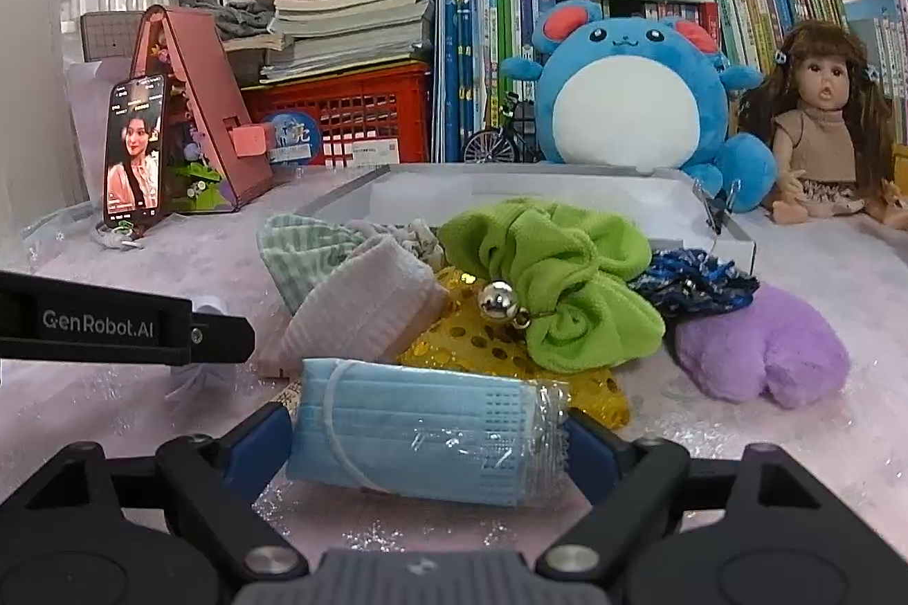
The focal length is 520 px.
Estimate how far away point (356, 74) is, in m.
0.570
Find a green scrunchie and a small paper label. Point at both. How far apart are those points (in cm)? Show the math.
Green scrunchie: pixel (569, 260), depth ≈ 17.0 cm
Small paper label: pixel (381, 151), depth ≈ 61.2 cm
Gap across the image ≈ 18.6 cm
Depth gap = 61.2 − 17.0 = 44.2 cm
Straight-line distance = √(gap across the image² + depth gap²) = √(18.6² + 44.2²) = 48.0 cm
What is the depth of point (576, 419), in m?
0.126
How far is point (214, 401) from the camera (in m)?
0.205
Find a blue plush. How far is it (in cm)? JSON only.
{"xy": [628, 91], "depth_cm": 43.1}
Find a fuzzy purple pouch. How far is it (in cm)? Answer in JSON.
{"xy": [777, 347], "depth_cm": 17.2}
